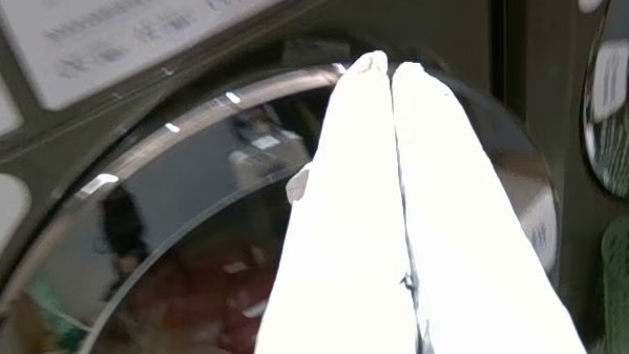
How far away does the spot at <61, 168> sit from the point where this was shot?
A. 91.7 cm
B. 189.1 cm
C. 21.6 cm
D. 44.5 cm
D. 44.5 cm

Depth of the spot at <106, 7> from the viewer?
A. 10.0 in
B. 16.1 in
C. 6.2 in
B. 16.1 in

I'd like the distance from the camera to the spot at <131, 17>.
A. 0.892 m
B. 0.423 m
B. 0.423 m

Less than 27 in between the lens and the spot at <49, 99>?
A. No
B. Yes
B. Yes

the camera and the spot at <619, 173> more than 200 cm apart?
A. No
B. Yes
A. No

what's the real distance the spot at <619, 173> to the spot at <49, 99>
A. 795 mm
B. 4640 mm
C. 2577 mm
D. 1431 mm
A. 795 mm

